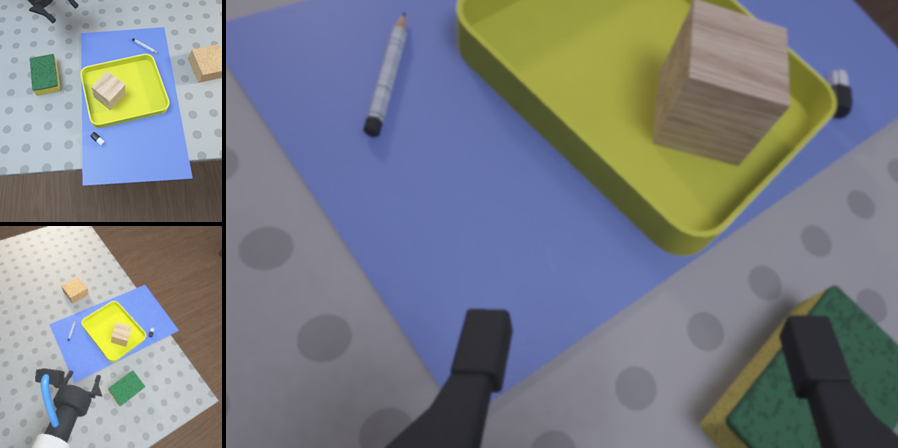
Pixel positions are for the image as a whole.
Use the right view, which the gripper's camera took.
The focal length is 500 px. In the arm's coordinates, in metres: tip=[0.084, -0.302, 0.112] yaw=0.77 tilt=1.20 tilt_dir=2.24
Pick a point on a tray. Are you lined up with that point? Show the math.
Tray: at (614, 96)
Going straight down, the gripper lands at: (565, 392)
Offset right in the picture ≈ 0.021 m
Offset up in the picture ≈ 0.179 m
Picture right, in the arm's axes = (cos(yaw), sin(yaw)) = (cos(0.77), sin(0.77)) = (0.718, 0.696)
Picture up, in the arm's axes = (-sin(yaw), cos(yaw)) = (-0.696, 0.718)
Move = offset right · picture right + offset up · picture up = 0.021 · (0.718, 0.696) + 0.179 · (-0.696, 0.718) = (-0.110, 0.143) m
Target = tip + move = (0.084, -0.302) + (-0.110, 0.143) = (-0.026, -0.159) m
Length of the move = √((-0.110)² + 0.143²) = 0.180 m
Lined up (within 0.02 m)? 0.180 ≥ 0.02, so no
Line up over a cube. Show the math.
Cube: at (722, 85)
Going straight down, the gripper lands at: (565, 392)
Offset right in the picture ≈ 0.063 m
Offset up in the picture ≈ 0.148 m
Picture right, in the arm's axes = (cos(yaw), sin(yaw)) = (cos(0.77), sin(0.77)) = (0.718, 0.696)
Picture up, in the arm's axes = (-sin(yaw), cos(yaw)) = (-0.696, 0.718)
Move = offset right · picture right + offset up · picture up = 0.063 · (0.718, 0.696) + 0.148 · (-0.696, 0.718) = (-0.058, 0.150) m
Target = tip + move = (0.084, -0.302) + (-0.058, 0.150) = (0.026, -0.152) m
Length of the move = √((-0.058)² + 0.150²) = 0.161 m
Lined up before moving (within 0.02 m)? 0.161 ≥ 0.02, so no
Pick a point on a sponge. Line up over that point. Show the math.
Sponge: at (783, 421)
Going straight down, the gripper lands at: (565, 392)
Offset right in the picture ≈ 0.094 m
Offset up in the picture ≈ -0.012 m
Picture right, in the arm's axes = (cos(yaw), sin(yaw)) = (cos(0.77), sin(0.77)) = (0.718, 0.696)
Picture up, in the arm's axes = (-sin(yaw), cos(yaw)) = (-0.696, 0.718)
Move = offset right · picture right + offset up · picture up = 0.094 · (0.718, 0.696) + (-0.012) · (-0.696, 0.718) = (0.076, 0.057) m
Target = tip + move = (0.084, -0.302) + (0.076, 0.057) = (0.160, -0.245) m
Length of the move = √(0.076² + 0.057²) = 0.095 m
Lined up before moving (within 0.02 m)? 0.095 ≥ 0.02, so no
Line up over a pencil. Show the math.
Pencil: at (385, 79)
Going straight down, the gripper lands at: (565, 392)
Offset right in the picture ≈ -0.106 m
Offset up in the picture ≈ 0.155 m
Picture right, in the arm's axes = (cos(yaw), sin(yaw)) = (cos(0.77), sin(0.77)) = (0.718, 0.696)
Picture up, in the arm's axes = (-sin(yaw), cos(yaw)) = (-0.696, 0.718)
Move = offset right · picture right + offset up · picture up = -0.106 · (0.718, 0.696) + 0.155 · (-0.696, 0.718) = (-0.184, 0.038) m
Target = tip + move = (0.084, -0.302) + (-0.184, 0.038) = (-0.100, -0.264) m
Length of the move = √((-0.184)² + 0.038²) = 0.188 m
Lined up before moving (within 0.02 m)? 0.188 ≥ 0.02, so no
